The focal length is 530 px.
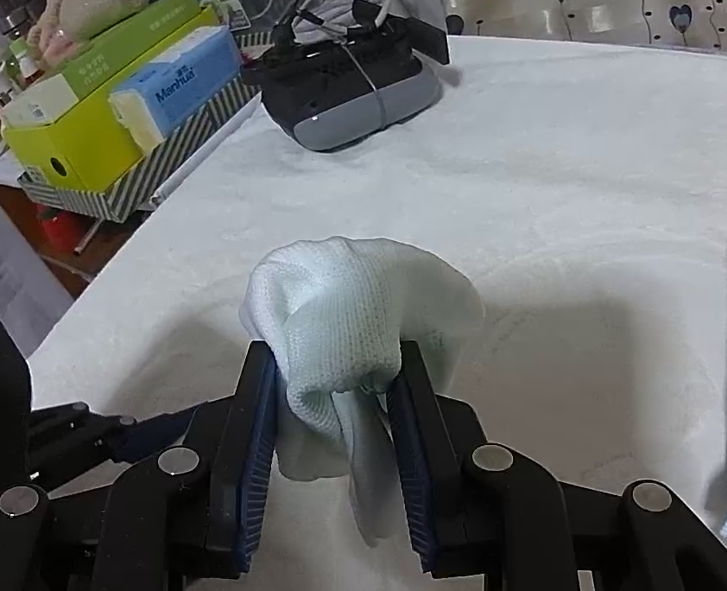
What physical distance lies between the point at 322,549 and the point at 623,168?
28.4 cm

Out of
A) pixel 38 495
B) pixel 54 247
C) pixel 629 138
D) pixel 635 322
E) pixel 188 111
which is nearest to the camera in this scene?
pixel 38 495

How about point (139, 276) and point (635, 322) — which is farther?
point (139, 276)

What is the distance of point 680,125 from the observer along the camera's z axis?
32.1cm

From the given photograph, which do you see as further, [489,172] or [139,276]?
[139,276]

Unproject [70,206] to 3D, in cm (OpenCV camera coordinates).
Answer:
(-31.2, -8.7, 50.0)

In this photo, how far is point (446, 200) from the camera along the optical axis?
1.116 ft

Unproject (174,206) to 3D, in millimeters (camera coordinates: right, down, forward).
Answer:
(-161, -74, 430)

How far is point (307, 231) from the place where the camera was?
1.175 feet

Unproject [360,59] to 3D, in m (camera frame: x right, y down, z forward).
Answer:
(-0.001, -0.186, 0.392)

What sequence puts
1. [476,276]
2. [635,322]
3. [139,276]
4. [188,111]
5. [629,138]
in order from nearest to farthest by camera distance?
[635,322], [476,276], [629,138], [139,276], [188,111]

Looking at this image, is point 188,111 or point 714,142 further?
point 188,111

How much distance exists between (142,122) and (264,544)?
1.370ft

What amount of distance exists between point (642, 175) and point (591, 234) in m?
0.07

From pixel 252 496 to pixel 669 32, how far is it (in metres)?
0.66

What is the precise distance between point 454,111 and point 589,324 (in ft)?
0.75

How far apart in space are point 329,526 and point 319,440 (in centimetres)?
13.4

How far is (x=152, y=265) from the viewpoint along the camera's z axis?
0.38m

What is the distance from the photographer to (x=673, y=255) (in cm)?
25.9

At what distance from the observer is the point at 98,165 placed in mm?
491

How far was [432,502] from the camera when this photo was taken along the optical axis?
2.97 inches

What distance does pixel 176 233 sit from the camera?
1.314 ft

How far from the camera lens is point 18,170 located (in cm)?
68.2
